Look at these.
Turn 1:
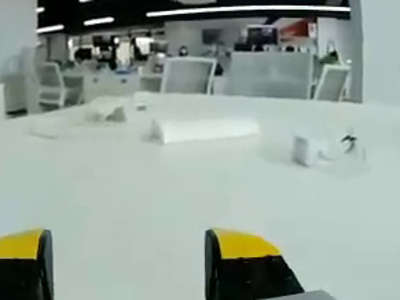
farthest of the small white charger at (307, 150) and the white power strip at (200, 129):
the white power strip
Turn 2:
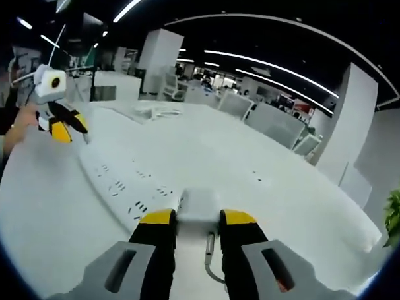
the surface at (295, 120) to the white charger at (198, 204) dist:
1.0 meters
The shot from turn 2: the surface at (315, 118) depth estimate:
3.2 meters
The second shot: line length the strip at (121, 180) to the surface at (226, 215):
0.2 meters
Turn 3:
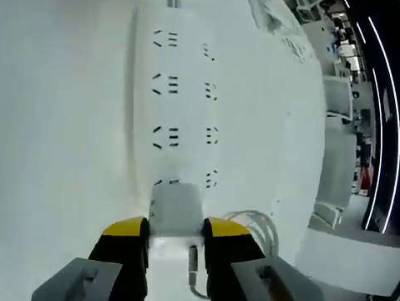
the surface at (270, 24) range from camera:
0.3 meters
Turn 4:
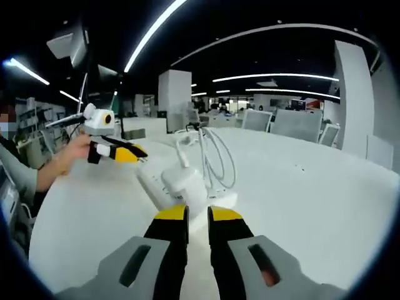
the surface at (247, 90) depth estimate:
4.5 meters
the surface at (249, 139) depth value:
0.7 meters
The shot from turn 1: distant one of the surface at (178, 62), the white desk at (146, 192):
the surface at (178, 62)
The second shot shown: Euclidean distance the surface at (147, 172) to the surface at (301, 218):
0.4 meters
